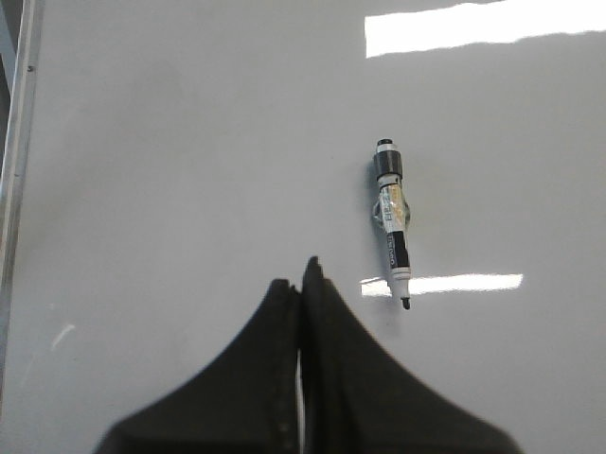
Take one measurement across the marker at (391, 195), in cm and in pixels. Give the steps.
True size ≈ 12.9 cm
Edges: (389, 139), (395, 295)
Size in pixels = √((395 - 389)² + (295 - 139)²) = 156 px
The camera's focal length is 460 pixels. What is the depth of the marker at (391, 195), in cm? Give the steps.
Distance = focal length · true size / size in pixels = 460 · 12.9 / 156 = 38.0 cm
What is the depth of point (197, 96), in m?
0.43
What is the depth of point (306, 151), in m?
0.41
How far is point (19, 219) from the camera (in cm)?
41.4
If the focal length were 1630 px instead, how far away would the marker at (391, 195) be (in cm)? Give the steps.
Distance = focal length · true size / size in pixels = 1630 · 12.9 / 156 = 134.8 cm
